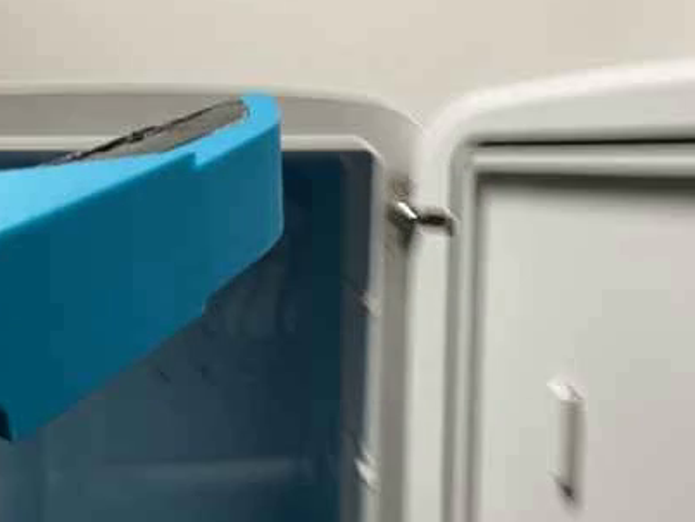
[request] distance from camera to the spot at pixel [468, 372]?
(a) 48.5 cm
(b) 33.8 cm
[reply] b
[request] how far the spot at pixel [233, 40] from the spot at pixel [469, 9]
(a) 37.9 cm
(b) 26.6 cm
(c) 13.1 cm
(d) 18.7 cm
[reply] d
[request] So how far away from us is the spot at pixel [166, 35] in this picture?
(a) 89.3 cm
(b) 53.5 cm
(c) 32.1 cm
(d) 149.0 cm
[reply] b
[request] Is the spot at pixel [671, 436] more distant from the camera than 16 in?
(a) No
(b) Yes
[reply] a
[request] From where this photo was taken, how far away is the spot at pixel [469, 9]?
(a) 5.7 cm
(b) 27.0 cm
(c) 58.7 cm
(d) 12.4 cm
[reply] c
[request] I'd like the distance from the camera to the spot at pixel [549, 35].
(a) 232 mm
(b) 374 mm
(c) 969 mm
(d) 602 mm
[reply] d
